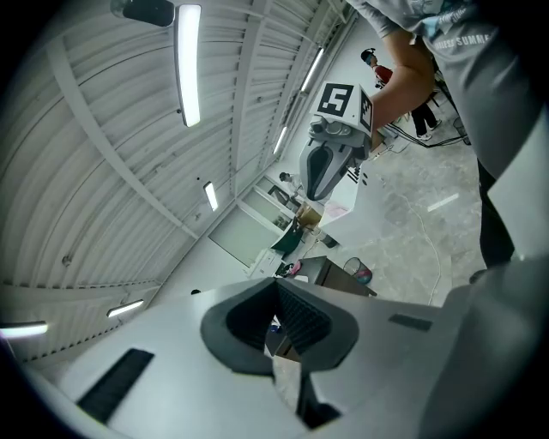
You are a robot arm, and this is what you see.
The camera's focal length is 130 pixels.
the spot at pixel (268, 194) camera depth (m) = 4.92
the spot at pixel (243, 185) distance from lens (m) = 4.58
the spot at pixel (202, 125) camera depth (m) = 1.50
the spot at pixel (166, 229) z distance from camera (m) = 2.23
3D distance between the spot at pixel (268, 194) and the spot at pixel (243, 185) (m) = 0.99
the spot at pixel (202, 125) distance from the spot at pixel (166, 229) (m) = 2.10
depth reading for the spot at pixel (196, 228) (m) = 3.45
